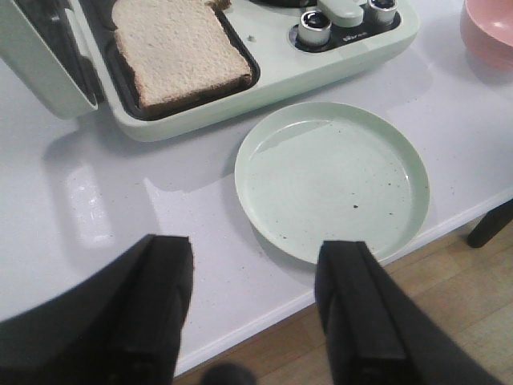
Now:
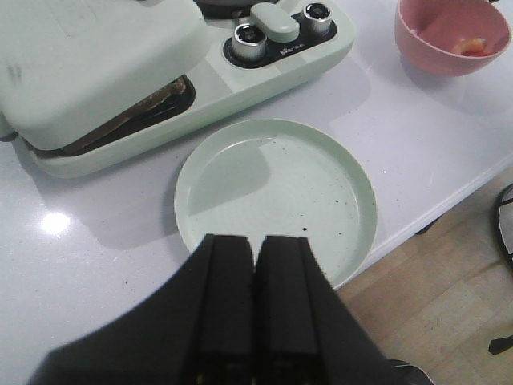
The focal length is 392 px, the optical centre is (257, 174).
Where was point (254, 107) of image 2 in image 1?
[314, 92]
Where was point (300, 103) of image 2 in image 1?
[359, 91]
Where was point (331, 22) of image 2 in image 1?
[396, 13]
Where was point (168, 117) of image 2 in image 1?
[235, 92]
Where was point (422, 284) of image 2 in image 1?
[475, 299]
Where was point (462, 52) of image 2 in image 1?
out of view
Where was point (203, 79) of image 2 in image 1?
[269, 61]
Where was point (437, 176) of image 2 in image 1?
[495, 168]
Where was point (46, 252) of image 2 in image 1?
[122, 205]
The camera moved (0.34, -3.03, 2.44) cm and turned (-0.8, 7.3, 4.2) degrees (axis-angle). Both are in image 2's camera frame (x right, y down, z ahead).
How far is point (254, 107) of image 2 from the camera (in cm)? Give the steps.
Match in image 1: (314, 92)
Lens distortion: small
Corrected for the turn = (314, 92) rotated by (0.8, -7.3, -4.2) degrees = (258, 85)
Shift in y = 85 − 107 = -22 px
Pixels from centre = 85 − 174 = -89 px
Depth = (focal length × move down − pixels from centre × move ahead) / shift = (392 × (-3.03) − (-89) × 2.44) / (-22) = (-1187.76 − (-217.16)) / (-22) = -970.6 / (-22) = 44.1 cm
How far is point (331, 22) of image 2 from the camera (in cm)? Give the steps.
Match in image 1: (396, 13)
Lens distortion: small
Corrected for the turn = (396, 13) rotated by (0.8, -7.3, -4.2) degrees = (331, 4)
Shift in y = 4 − 22 = -18 px
Pixels from centre = 4 − 174 = -170 px
Depth = (focal length × move down − pixels from centre × move ahead) / shift = (392 × (-3.03) − (-170) × 2.44) / (-18) = (-1187.76 − (-414.8)) / (-18) = -772.96 / (-18) = 42.9 cm
